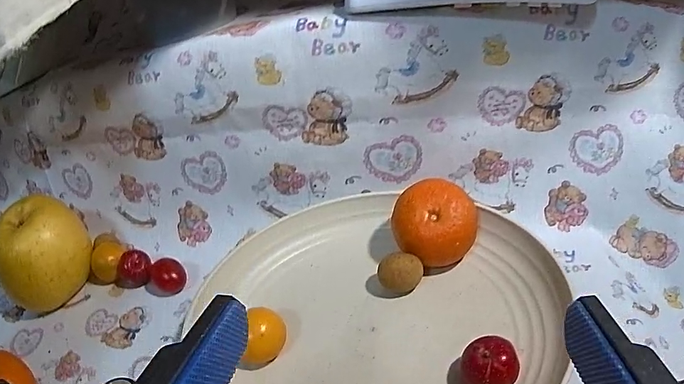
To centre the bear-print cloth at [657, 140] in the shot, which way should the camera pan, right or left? Right.
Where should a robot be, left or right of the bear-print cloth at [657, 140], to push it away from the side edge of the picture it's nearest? Right.
